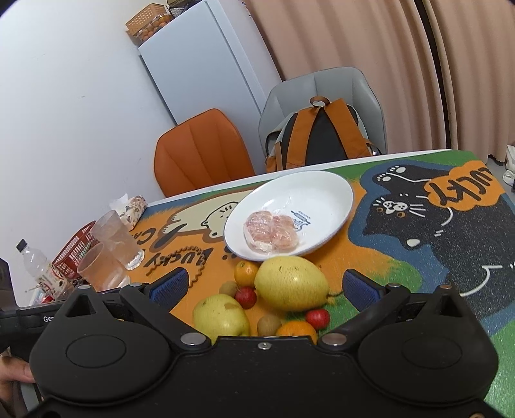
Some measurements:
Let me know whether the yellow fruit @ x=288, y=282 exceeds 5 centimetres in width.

yes

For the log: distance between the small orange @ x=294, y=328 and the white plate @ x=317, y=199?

roughly 24.2 centimetres

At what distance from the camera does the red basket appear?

roughly 50.9 centimetres

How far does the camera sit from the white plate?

roughly 40.0 centimetres

